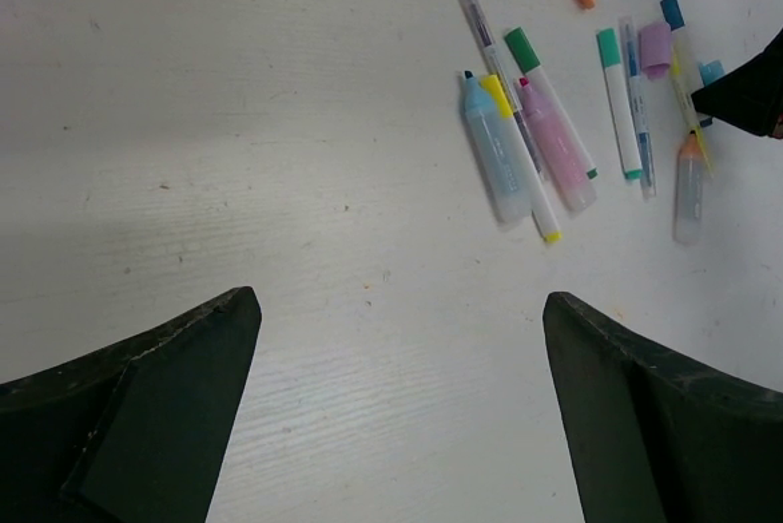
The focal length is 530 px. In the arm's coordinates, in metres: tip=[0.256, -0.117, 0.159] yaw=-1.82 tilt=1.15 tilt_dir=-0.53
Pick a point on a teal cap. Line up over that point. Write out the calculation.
Teal cap: pixel (607, 38)
Spot straight below the gripper: (265, 318)
Error right in the picture ≈ 0.254 m
Error up in the picture ≈ 0.229 m
Picture right, in the arm's axes = (cos(yaw), sin(yaw)) = (cos(-1.82), sin(-1.82)) = (-0.247, -0.969)
Picture up, in the arm's axes = (-sin(yaw), cos(yaw)) = (0.969, -0.247)
Move = error right × picture right + error up × picture up = 0.254 × (-0.247, -0.969) + 0.229 × (0.969, -0.247) = (0.159, -0.303) m
New position = tip + move = (0.256, -0.117) + (0.159, -0.303) = (0.415, -0.420) m
Length of the move = √(0.159² + (-0.303)²) = 0.342 m
Lined up to begin with (within 0.02 m)? 0.342 ≥ 0.02, so no
